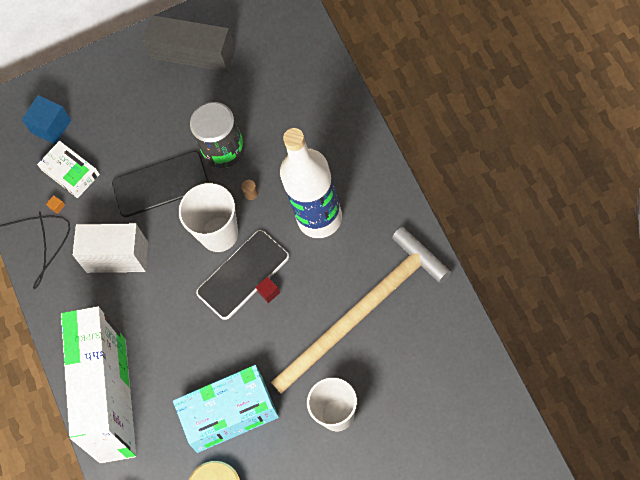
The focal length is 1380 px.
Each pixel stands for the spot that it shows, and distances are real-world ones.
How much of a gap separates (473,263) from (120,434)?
1.097m

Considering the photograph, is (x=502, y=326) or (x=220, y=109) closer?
(x=220, y=109)

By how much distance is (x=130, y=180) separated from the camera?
2.376 m

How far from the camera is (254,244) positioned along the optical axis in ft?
7.548

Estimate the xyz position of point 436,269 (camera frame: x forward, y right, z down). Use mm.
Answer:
(2223, 188, 47)

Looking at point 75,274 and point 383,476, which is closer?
point 383,476

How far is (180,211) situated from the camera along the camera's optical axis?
2232 mm

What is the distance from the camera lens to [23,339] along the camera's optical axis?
304.3 cm

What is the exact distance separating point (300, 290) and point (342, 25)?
1139 millimetres

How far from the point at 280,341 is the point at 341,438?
19.1 cm

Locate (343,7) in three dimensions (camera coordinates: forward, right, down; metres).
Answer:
(3.259, 0.055, -0.549)

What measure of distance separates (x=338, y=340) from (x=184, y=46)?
592mm

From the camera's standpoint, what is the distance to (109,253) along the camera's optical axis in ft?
7.373

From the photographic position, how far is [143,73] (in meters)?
2.463

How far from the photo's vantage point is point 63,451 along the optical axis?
9.625 ft

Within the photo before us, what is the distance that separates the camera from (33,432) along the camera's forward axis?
9.706ft
